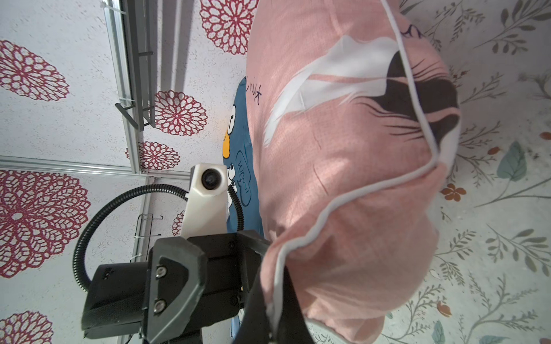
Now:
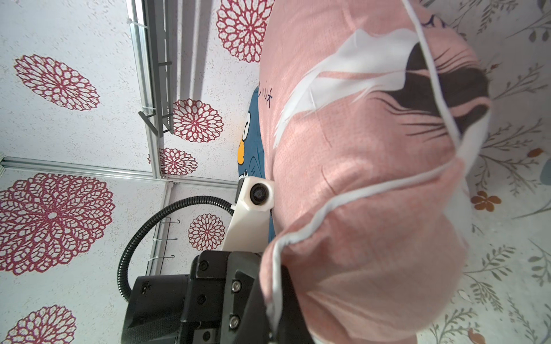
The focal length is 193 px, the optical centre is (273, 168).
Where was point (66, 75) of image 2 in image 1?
[28, 61]
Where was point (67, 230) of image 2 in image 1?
[36, 232]
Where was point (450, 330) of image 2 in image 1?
[423, 304]
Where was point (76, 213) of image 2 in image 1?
[45, 213]
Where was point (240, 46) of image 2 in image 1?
[225, 37]
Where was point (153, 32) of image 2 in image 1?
[132, 19]
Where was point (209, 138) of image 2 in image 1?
[192, 132]
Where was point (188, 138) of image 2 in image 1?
[169, 131]
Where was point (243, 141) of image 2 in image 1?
[228, 135]
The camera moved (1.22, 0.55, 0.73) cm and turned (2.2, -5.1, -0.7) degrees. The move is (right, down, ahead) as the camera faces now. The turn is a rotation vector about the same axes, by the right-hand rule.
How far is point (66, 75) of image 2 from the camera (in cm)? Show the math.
In image 1: (28, 61)
Lens distortion: small, but non-square pixels can throw off triangulation
Estimated depth ≈ 52.8 cm
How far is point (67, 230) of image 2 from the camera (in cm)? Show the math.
In image 1: (36, 232)
Lens distortion: small
Without the rotation = (36, 232) rotated by (-2.2, 5.1, 0.7) degrees = (72, 231)
Parallax in x = 72 − 67 = 5 px, too small to triangulate
Estimated depth ≈ 73.7 cm
